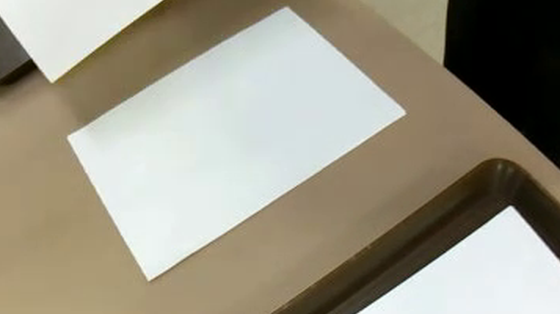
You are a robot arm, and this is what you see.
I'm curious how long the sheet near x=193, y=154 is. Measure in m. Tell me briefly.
Physically, the sheet near x=193, y=154 is about 0.293 m in length.
